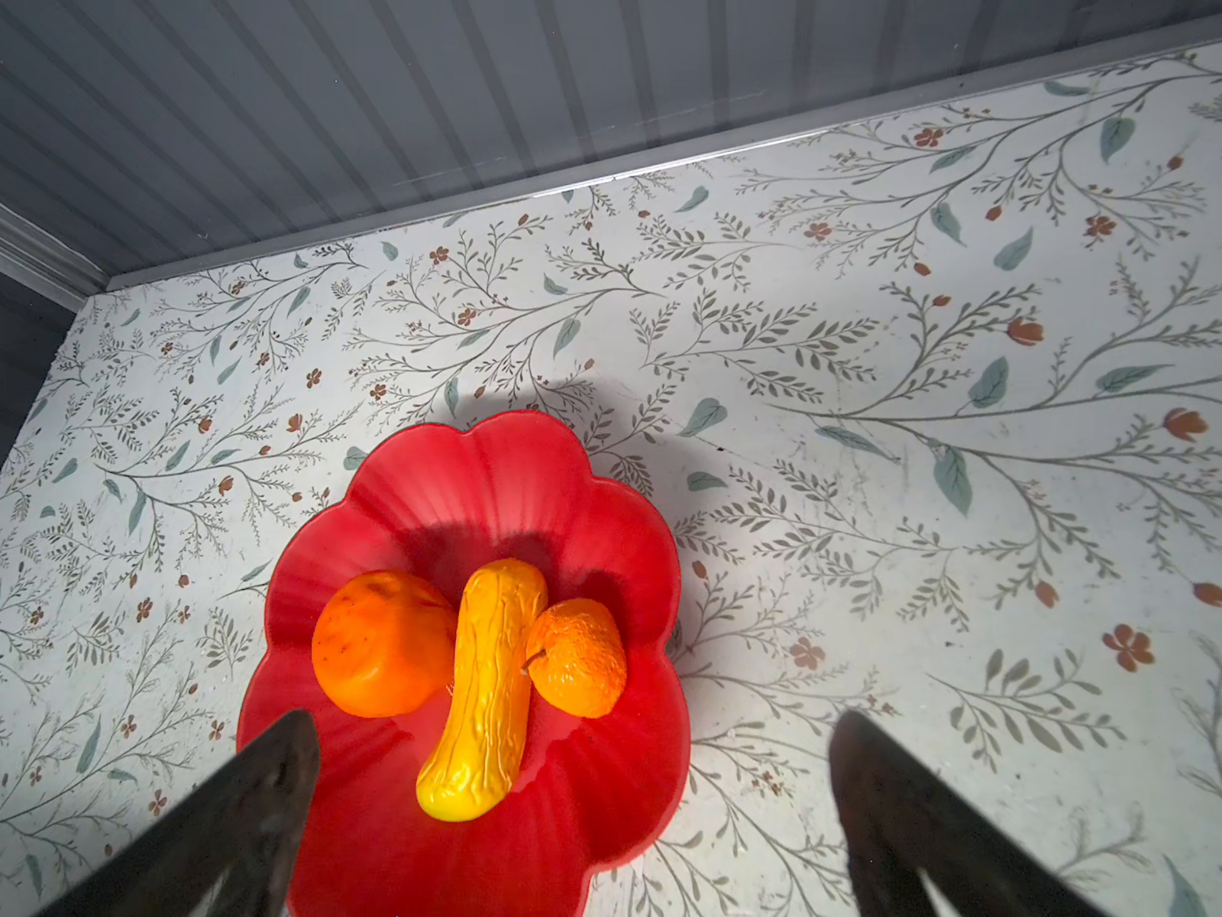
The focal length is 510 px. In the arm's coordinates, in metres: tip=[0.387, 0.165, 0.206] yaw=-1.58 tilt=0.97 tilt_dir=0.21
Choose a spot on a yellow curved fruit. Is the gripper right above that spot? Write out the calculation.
Yellow curved fruit: at (472, 769)
Spot straight below the gripper: (674, 729)
Error right in the picture ≈ -0.097 m
Error up in the picture ≈ -0.015 m
Picture right, in the arm's axes = (cos(yaw), sin(yaw)) = (cos(-1.58), sin(-1.58)) = (-0.009, -1.000)
Picture up, in the arm's axes = (-sin(yaw), cos(yaw)) = (1.000, -0.009)
Move = error right · picture right + error up · picture up = -0.097 · (-0.009, -1.000) + (-0.015) · (1.000, -0.009) = (-0.014, 0.097) m
Goal = tip + move = (0.387, 0.165) + (-0.014, 0.097) = (0.373, 0.262) m
Distance to move = √((-0.014)² + 0.097²) = 0.098 m
Lined up (within 0.02 m)? 0.098 ≥ 0.02, so no
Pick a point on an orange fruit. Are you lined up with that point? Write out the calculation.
Orange fruit: at (385, 625)
Spot straight below the gripper: (674, 729)
Error right in the picture ≈ -0.136 m
Error up in the picture ≈ 0.045 m
Picture right, in the arm's axes = (cos(yaw), sin(yaw)) = (cos(-1.58), sin(-1.58)) = (-0.009, -1.000)
Picture up, in the arm's axes = (-sin(yaw), cos(yaw)) = (1.000, -0.009)
Move = error right · picture right + error up · picture up = -0.136 · (-0.009, -1.000) + 0.045 · (1.000, -0.009) = (0.046, 0.136) m
Goal = tip + move = (0.387, 0.165) + (0.046, 0.136) = (0.433, 0.301) m
Distance to move = √(0.046² + 0.136²) = 0.144 m
Lined up (within 0.02 m)? 0.144 ≥ 0.02, so no
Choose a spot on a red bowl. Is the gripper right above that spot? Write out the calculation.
Red bowl: at (457, 501)
Spot straight below the gripper: (674, 729)
Error right in the picture ≈ -0.129 m
Error up in the picture ≈ 0.121 m
Picture right, in the arm's axes = (cos(yaw), sin(yaw)) = (cos(-1.58), sin(-1.58)) = (-0.009, -1.000)
Picture up, in the arm's axes = (-sin(yaw), cos(yaw)) = (1.000, -0.009)
Move = error right · picture right + error up · picture up = -0.129 · (-0.009, -1.000) + 0.121 · (1.000, -0.009) = (0.122, 0.128) m
Goal = tip + move = (0.387, 0.165) + (0.122, 0.128) = (0.509, 0.293) m
Distance to move = √(0.122² + 0.128²) = 0.177 m
Lined up (within 0.02 m)? 0.177 ≥ 0.02, so no
